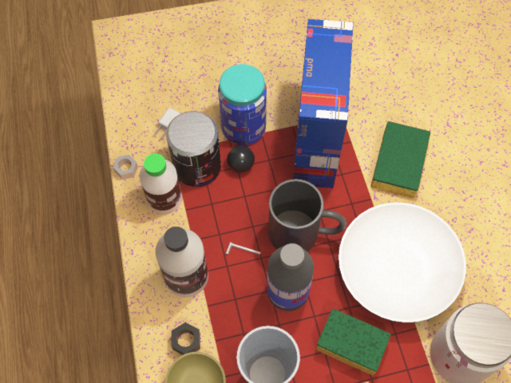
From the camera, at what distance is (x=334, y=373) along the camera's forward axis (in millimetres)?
998

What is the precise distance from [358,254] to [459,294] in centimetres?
15.6

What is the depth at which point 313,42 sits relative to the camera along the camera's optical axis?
987mm

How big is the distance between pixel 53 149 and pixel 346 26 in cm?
107.6

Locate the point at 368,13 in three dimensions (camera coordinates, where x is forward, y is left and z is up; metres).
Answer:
(1.263, -0.196, 0.309)

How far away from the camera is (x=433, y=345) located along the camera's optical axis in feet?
3.244

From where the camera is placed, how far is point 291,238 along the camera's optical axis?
3.321 ft

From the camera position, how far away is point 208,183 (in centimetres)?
111.7

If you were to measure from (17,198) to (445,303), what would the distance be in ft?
3.840

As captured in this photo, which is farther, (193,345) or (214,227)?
(214,227)

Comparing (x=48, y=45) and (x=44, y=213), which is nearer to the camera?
(x=44, y=213)

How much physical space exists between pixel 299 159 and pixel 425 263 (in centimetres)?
23.9

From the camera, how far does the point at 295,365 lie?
897 millimetres

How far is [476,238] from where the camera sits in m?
1.083

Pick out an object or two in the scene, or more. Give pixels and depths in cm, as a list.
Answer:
- sponge (401, 159): 110.3 cm

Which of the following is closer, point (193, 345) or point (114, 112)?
point (193, 345)

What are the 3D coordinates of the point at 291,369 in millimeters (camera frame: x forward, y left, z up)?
(930, -47, -229)

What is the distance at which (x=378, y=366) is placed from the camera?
38.21 inches
